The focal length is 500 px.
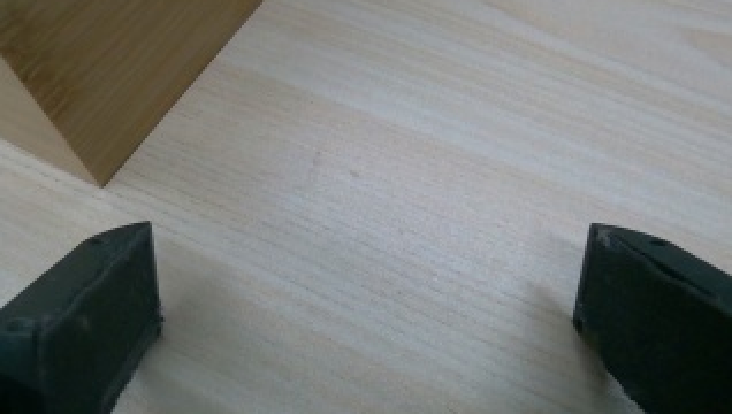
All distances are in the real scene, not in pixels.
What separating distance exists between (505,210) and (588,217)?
18 mm

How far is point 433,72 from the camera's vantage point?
0.14 metres

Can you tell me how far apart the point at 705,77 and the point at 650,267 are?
0.304ft

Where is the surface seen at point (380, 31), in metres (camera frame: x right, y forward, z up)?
(0.004, 0.143, 0.050)

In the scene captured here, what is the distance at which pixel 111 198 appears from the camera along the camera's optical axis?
11.0 centimetres

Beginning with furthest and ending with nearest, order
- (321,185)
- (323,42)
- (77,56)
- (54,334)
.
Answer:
1. (323,42)
2. (321,185)
3. (77,56)
4. (54,334)

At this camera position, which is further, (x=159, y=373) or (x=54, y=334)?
(x=159, y=373)

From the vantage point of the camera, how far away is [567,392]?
3.85 inches

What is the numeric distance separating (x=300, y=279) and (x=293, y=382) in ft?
0.07

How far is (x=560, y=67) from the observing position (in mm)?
139

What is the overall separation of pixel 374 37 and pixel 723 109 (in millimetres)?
92

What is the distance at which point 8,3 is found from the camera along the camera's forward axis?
7.3cm

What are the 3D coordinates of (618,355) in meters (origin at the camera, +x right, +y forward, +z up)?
(0.040, 0.083, -0.024)

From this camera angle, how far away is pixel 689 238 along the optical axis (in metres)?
0.12

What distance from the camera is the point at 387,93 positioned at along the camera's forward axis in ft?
0.43

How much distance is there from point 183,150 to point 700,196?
0.12m

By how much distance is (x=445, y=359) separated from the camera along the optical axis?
0.10 m

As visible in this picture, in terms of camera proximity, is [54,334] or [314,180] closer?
[54,334]

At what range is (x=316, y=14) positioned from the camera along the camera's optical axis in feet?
0.47

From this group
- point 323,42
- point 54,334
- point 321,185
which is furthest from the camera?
point 323,42

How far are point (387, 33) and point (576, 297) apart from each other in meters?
0.09

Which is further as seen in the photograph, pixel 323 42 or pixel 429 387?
pixel 323 42

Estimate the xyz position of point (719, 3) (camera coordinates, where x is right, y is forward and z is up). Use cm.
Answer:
(10.3, 15.6, 6.0)
